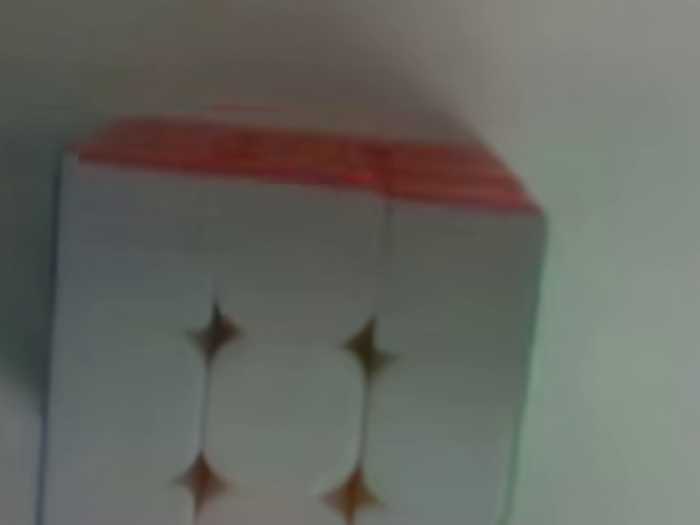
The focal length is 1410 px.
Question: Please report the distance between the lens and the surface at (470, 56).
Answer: 221 mm

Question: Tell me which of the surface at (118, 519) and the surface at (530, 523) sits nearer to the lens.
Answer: the surface at (118, 519)

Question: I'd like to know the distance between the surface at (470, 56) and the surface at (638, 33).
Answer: 26 mm

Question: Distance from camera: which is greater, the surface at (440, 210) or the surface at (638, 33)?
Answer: the surface at (638, 33)

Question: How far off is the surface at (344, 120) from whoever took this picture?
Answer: 222 mm

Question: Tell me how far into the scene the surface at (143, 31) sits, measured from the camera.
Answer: 221 mm

